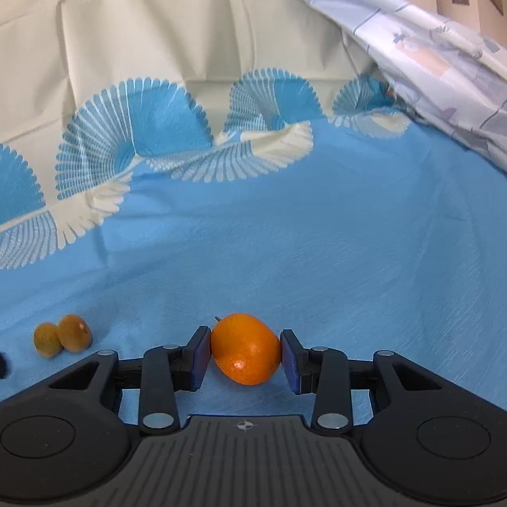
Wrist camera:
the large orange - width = 3.4 centimetres
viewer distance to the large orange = 12.1 centimetres
